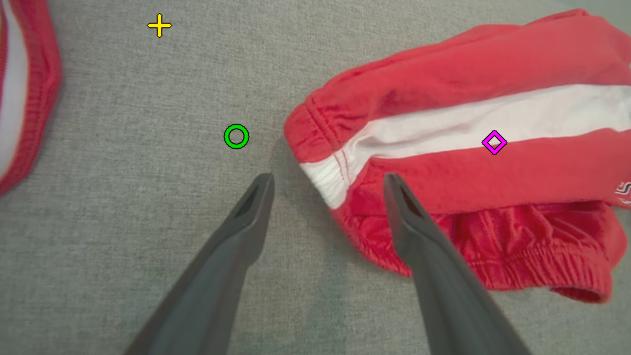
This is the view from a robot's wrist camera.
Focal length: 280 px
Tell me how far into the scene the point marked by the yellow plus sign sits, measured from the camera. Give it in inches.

I'd say 5.6 in.

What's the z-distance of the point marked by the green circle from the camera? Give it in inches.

Somewhere near 5.4 in.

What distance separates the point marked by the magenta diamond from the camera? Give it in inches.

The point marked by the magenta diamond sits about 5.8 in away.

